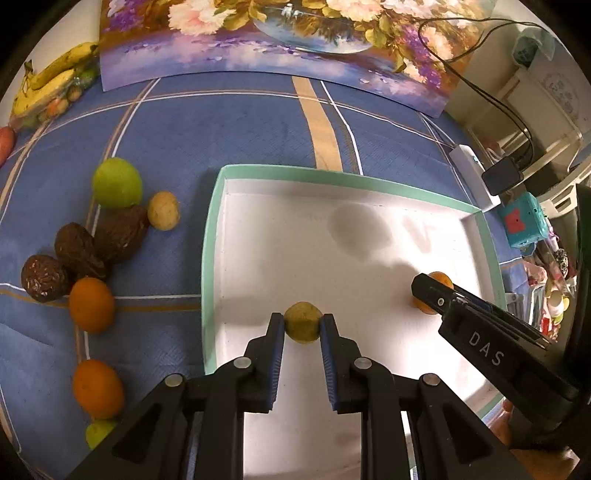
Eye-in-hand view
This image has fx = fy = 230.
the point at column 262, row 378 vs the table at column 222, row 126, which is further away
table at column 222, row 126
please estimate depth for the point at column 296, row 94
I need it in cm.
22.0
distance camera the small yellow-green fruit at column 303, row 322
I need it in cm.
11.0
i need the depth for the point at column 292, row 415
I need it in cm.
12.0
